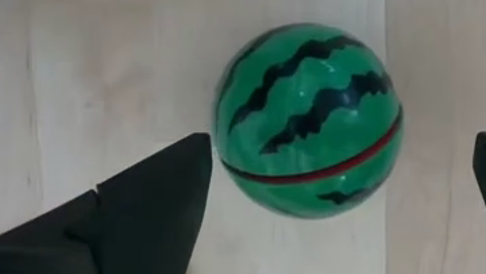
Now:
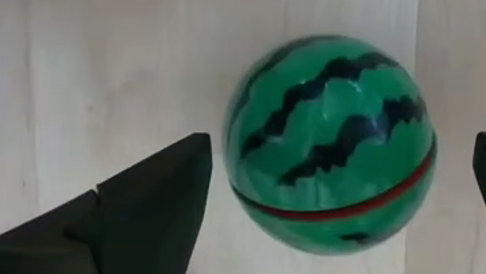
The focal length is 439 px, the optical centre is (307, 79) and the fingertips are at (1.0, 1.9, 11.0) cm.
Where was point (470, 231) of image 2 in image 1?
[443, 202]
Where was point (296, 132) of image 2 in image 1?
[275, 106]
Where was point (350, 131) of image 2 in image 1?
[322, 101]
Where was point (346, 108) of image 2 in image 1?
[318, 83]
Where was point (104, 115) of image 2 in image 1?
[101, 111]
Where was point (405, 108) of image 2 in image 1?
[371, 82]
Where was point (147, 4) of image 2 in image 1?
[137, 7]
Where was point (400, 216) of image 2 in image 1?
[373, 177]
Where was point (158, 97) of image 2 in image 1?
[151, 93]
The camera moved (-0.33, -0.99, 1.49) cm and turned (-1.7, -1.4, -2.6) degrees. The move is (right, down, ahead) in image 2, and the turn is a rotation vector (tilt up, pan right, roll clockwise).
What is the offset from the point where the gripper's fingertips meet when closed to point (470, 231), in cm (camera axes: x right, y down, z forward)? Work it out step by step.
Same point in image 1: (443, 202)
Lens distortion: small
Without the rotation = (443, 202) rotated by (1.7, 1.4, 2.6) degrees = (448, 195)
Shift in y = 195 - 231 = -36 px
Pixels from centre = 195 - 79 = 116 px
Depth = (focal length × move down - pixels from centre × move ahead) / shift = (439 × (-0.99) - 116 × 1.49) / (-36) = (-434.61 - 172.84) / (-36) = -607.45 / (-36) = 16.9 cm
Right of the camera = (x - centre x) × depth / focal length = (470 - 307) × 16.9 / 439 = 6.3 cm
Down from the camera = (y - centre y) × depth / focal length = (231 - 79) × 16.9 / 439 = 5.9 cm
From the fingertips = (right, down, depth) - fingertips = (6.3, 5.9, 16.9) - (1.0, 1.9, 11.0) = (5.3, 4.0, 5.9) cm
Between the fingers? no
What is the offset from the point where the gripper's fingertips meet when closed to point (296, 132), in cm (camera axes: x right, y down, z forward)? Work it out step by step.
Same point in image 1: (275, 106)
Lens distortion: small
Without the rotation = (275, 106) rotated by (1.7, 1.4, 2.6) degrees = (285, 92)
Shift in y = 92 - 132 = -40 px
Pixels from centre = 92 - 79 = 13 px
Depth = (focal length × move down - pixels from centre × move ahead) / shift = (439 × (-0.99) - 13 × 1.49) / (-40) = (-434.61 - 19.37) / (-40) = -453.98 / (-40) = 11.3 cm
Right of the camera = (x - centre x) × depth / focal length = (296 - 307) × 11.3 / 439 = -0.3 cm
Down from the camera = (y - centre y) × depth / focal length = (132 - 79) × 11.3 / 439 = 1.4 cm
From the fingertips = (right, down, depth) - fingertips = (-0.3, 1.4, 11.3) - (1.0, 1.9, 11.0) = (-1.3, -0.5, 0.3) cm
Between the fingers? maybe
